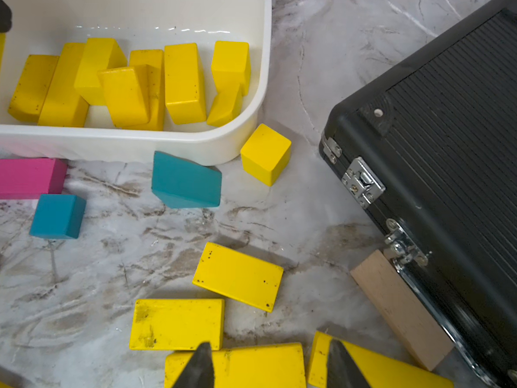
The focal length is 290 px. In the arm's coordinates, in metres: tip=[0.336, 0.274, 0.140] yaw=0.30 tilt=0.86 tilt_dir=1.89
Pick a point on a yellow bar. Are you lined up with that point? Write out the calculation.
Yellow bar: pixel (258, 373)
Spot straight below the gripper: (275, 339)
Offset right in the picture ≈ -0.011 m
Offset up in the picture ≈ -0.019 m
Picture right, in the arm's axes = (cos(yaw), sin(yaw)) = (cos(0.30), sin(0.30)) = (0.955, 0.296)
Picture up, in the arm's axes = (-sin(yaw), cos(yaw)) = (-0.296, 0.955)
Move = offset right × picture right + offset up × picture up = -0.011 × (0.955, 0.296) + (-0.019) × (-0.296, 0.955) = (-0.005, -0.021) m
Goal = tip + move = (0.336, 0.274) + (-0.005, -0.021) = (0.331, 0.253) m
Distance to move = √((-0.005)² + (-0.021)²) = 0.022 m
Lined up (within 0.02 m)? 0.022 ≥ 0.02, so no
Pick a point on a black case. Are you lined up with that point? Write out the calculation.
Black case: pixel (511, 154)
Spot straight below the gripper: (275, 339)
Offset right in the picture ≈ 0.153 m
Offset up in the picture ≈ 0.105 m
Picture right, in the arm's axes = (cos(yaw), sin(yaw)) = (cos(0.30), sin(0.30)) = (0.955, 0.296)
Picture up, in the arm's axes = (-sin(yaw), cos(yaw)) = (-0.296, 0.955)
Move = offset right × picture right + offset up × picture up = 0.153 × (0.955, 0.296) + 0.105 × (-0.296, 0.955) = (0.115, 0.146) m
Goal = tip + move = (0.336, 0.274) + (0.115, 0.146) = (0.451, 0.420) m
Distance to move = √(0.115² + 0.146²) = 0.186 m
Lined up (within 0.02 m)? 0.186 ≥ 0.02, so no
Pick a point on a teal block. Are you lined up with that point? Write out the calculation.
Teal block: pixel (186, 185)
Spot straight below the gripper: (275, 339)
Offset right in the picture ≈ -0.068 m
Offset up in the picture ≈ 0.099 m
Picture right, in the arm's axes = (cos(yaw), sin(yaw)) = (cos(0.30), sin(0.30)) = (0.955, 0.296)
Picture up, in the arm's axes = (-sin(yaw), cos(yaw)) = (-0.296, 0.955)
Move = offset right × picture right + offset up × picture up = -0.068 × (0.955, 0.296) + 0.099 × (-0.296, 0.955) = (-0.094, 0.074) m
Goal = tip + move = (0.336, 0.274) + (-0.094, 0.074) = (0.242, 0.348) m
Distance to move = √((-0.094)² + 0.074²) = 0.120 m
Lined up (within 0.02 m)? 0.120 ≥ 0.02, so no
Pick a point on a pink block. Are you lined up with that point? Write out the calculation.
Pink block: pixel (7, 177)
Spot straight below the gripper: (275, 339)
Offset right in the picture ≈ -0.213 m
Offset up in the picture ≈ 0.108 m
Picture right, in the arm's axes = (cos(yaw), sin(yaw)) = (cos(0.30), sin(0.30)) = (0.955, 0.296)
Picture up, in the arm's axes = (-sin(yaw), cos(yaw)) = (-0.296, 0.955)
Move = offset right × picture right + offset up × picture up = -0.213 × (0.955, 0.296) + 0.108 × (-0.296, 0.955) = (-0.235, 0.040) m
Goal = tip + move = (0.336, 0.274) + (-0.235, 0.040) = (0.101, 0.314) m
Distance to move = √((-0.235)² + 0.040²) = 0.238 m
Lined up (within 0.02 m)? 0.238 ≥ 0.02, so no
